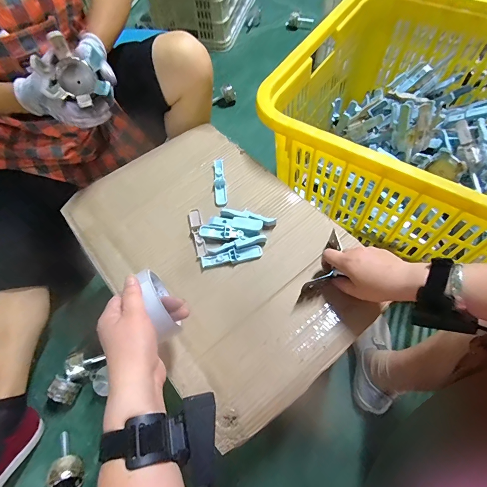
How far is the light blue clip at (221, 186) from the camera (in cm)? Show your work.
Edges: (217, 159), (221, 207)
Physical size ≈ 9.1 cm
Size in pixels = √((221 − 217)² + (207 − 159)²) = 48 px
Focal length ≈ 310 px
Depth = focal length × physical size ÷ size in pixels = 310 × 9.1 ÷ 48 = 58.8 cm
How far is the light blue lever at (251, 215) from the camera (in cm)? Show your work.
Edges: (221, 209), (276, 225)
Physical size ≈ 9.9 cm
Size in pixels = √((276 − 221)² + (225 − 209)²) = 57 px
Depth = focal length × physical size ÷ size in pixels = 310 × 9.9 ÷ 57 = 53.8 cm
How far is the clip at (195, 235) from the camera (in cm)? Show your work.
Edges: (193, 209), (201, 257)
Physical size ≈ 8.4 cm
Size in pixels = √((201 − 193)² + (257 − 209)²) = 49 px
Depth = focal length × physical size ÷ size in pixels = 310 × 8.4 ÷ 49 = 53.1 cm
